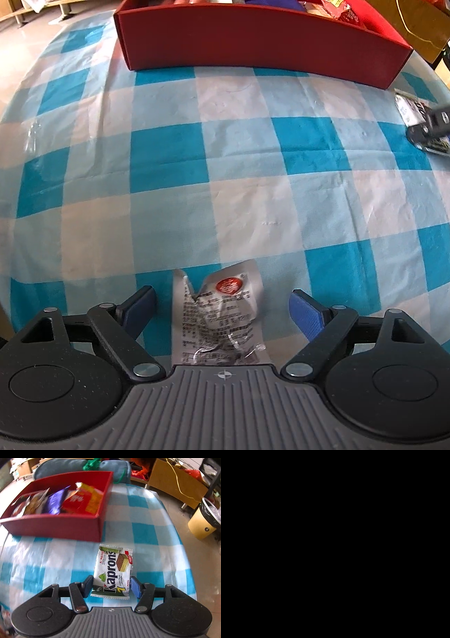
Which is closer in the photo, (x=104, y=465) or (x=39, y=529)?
(x=39, y=529)

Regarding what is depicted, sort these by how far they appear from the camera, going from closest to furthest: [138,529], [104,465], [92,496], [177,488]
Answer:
[92,496] → [138,529] → [104,465] → [177,488]

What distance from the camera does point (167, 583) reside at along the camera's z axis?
6.62 inches

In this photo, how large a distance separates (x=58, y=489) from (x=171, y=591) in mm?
363

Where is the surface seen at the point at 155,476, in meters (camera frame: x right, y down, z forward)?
(0.304, -0.534, 0.510)

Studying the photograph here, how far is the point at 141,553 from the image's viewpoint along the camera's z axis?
0.188 metres

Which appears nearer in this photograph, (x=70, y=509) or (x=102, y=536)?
(x=70, y=509)

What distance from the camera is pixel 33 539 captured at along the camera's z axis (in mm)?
186

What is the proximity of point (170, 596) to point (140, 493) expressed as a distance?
0.997 feet

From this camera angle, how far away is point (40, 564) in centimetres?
16.6

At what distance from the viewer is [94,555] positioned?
0.180 m

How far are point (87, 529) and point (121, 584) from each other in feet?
0.318

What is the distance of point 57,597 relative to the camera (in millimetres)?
64

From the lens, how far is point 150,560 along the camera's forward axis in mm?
184

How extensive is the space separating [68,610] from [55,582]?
12.7cm

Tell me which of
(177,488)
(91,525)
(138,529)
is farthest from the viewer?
(177,488)

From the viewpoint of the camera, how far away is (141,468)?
543 mm

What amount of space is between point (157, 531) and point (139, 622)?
20.9 centimetres

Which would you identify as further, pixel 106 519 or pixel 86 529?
pixel 106 519

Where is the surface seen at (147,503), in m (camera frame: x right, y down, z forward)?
(0.100, -0.143, 0.251)

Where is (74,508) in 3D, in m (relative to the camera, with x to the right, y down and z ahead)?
(-0.064, -0.080, 0.160)

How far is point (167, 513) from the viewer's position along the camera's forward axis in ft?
0.756

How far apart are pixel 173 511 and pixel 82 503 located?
83.1 centimetres
